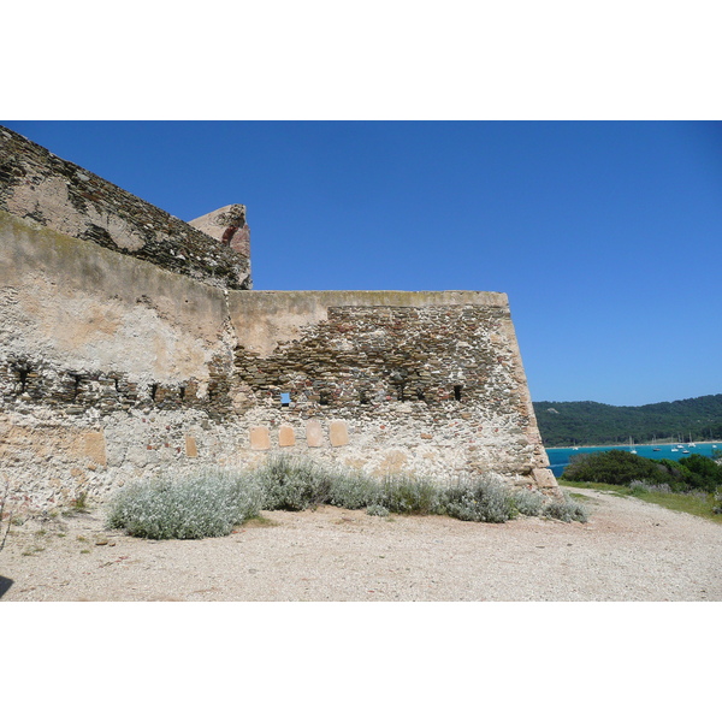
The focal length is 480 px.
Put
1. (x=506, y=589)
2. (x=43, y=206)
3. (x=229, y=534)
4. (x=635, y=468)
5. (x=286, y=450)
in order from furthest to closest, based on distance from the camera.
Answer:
(x=635, y=468) → (x=286, y=450) → (x=43, y=206) → (x=229, y=534) → (x=506, y=589)

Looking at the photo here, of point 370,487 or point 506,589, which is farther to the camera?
point 370,487

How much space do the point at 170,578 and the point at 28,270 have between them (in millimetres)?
4128

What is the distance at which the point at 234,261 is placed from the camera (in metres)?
10.2

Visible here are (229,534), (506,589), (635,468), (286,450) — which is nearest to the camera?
(506,589)

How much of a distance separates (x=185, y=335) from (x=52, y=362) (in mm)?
2313

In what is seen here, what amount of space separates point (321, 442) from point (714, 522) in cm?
809

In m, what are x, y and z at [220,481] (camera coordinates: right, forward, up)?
(-1.95, 6.69, -1.68)

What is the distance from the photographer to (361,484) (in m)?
7.80

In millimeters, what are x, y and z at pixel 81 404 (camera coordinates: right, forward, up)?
(-3529, 6059, -554)

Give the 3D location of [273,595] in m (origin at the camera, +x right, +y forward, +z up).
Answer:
(-0.66, 3.63, -1.77)

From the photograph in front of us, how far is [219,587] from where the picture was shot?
3701 mm

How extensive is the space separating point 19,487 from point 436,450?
20.3 ft

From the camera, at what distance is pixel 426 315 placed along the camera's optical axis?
941 cm

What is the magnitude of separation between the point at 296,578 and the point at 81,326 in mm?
4412

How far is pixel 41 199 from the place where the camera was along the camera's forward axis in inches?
279

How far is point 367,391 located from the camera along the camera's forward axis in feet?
29.2

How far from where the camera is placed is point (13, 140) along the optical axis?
22.4 ft

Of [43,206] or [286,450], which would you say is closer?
[43,206]

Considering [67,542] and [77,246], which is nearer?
[67,542]

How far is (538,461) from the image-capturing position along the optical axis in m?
8.89

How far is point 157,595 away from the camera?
3.51m

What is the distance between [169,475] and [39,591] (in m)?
3.69
